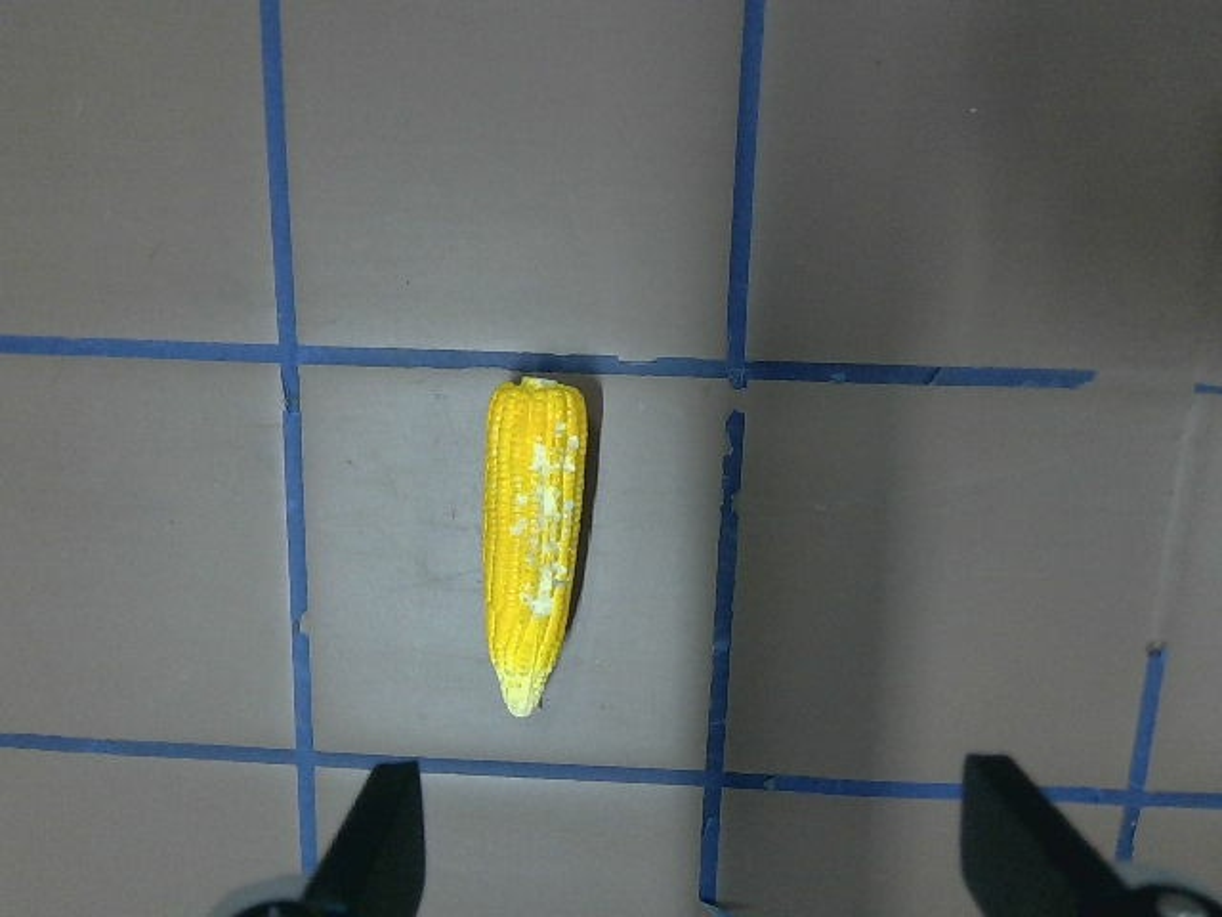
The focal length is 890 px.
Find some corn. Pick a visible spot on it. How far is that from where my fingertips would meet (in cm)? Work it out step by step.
Where the fingertips would meet: pixel (684, 779), depth ≈ 16.0 cm
Corn: pixel (537, 419), depth ≈ 43.1 cm
Forward = object depth - fingertip depth = 43.1 - 16.0 = 27.1 cm
Right of the fingertips ≈ -5.1 cm
Down from the fingertips ≈ -7.8 cm
Straight-line distance = √(forward² + right² + down²) = √(27.1² + (-5.1)² + (-7.8)²) = 28.7 cm
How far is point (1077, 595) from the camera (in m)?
0.484
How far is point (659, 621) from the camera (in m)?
0.497
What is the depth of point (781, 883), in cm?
52.7
